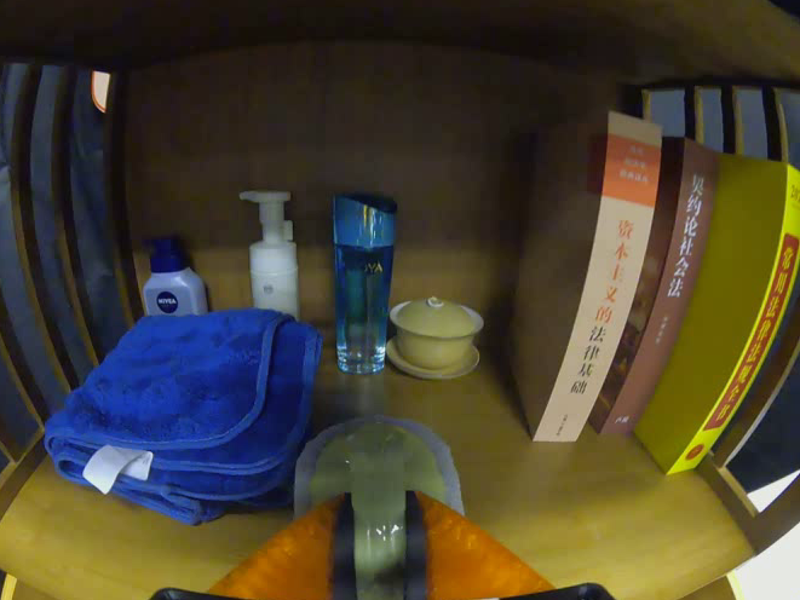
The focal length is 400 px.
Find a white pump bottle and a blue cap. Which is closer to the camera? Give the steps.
White pump bottle: pixel (275, 264), depth ≈ 35.8 cm
Blue cap: pixel (361, 209), depth ≈ 30.7 cm
Depths: 30.7 < 35.8
Answer: blue cap
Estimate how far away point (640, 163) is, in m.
0.18
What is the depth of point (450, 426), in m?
0.32
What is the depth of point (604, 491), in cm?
24.0
